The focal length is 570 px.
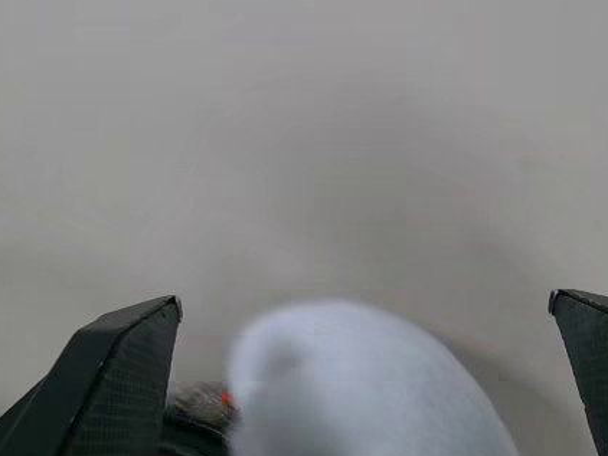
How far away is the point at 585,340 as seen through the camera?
0.312 ft

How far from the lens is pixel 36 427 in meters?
0.062

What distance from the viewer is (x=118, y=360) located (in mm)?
75

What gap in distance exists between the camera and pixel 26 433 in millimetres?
61

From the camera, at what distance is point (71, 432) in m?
0.061

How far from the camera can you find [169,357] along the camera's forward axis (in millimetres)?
100

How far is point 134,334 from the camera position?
0.268ft

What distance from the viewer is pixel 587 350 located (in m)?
0.094
